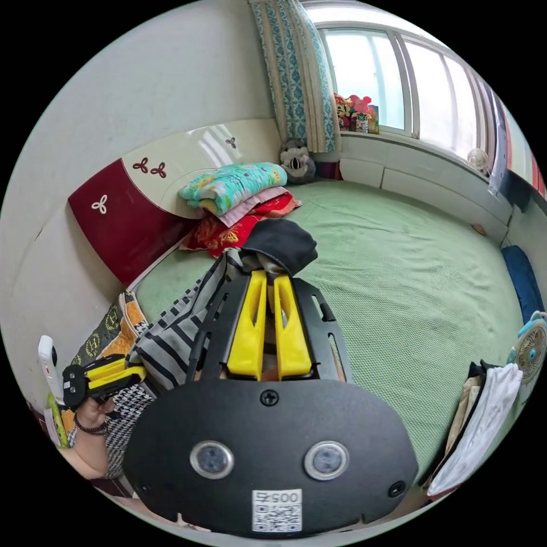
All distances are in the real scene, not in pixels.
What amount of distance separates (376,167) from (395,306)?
4.455 ft

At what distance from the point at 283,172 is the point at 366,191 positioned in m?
0.795

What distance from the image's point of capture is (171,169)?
69.5 centimetres

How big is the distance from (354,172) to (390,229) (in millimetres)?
855

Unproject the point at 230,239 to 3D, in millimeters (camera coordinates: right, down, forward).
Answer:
(-227, -185, 772)

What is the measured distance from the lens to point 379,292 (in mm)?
523

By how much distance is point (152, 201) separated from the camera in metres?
0.680

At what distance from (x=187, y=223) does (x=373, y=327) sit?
1106mm

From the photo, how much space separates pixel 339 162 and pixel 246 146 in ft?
2.940

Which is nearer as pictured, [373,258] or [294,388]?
[294,388]

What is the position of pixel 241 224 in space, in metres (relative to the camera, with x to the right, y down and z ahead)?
(-0.181, -0.273, 0.807)

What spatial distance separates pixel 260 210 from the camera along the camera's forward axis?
85.3 cm

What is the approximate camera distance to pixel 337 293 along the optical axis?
1.818ft

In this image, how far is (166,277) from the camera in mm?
750

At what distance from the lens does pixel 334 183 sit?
130.5 cm

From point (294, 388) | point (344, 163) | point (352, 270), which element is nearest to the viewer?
point (294, 388)

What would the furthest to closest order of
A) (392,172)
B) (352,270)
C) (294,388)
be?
1. (392,172)
2. (352,270)
3. (294,388)

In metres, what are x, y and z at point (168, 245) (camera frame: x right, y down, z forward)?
(-0.653, -0.181, 0.833)

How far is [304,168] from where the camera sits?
1.238 meters

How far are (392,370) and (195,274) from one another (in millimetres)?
895

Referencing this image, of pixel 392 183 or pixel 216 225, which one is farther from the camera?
pixel 392 183

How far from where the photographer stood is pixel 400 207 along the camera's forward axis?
952mm
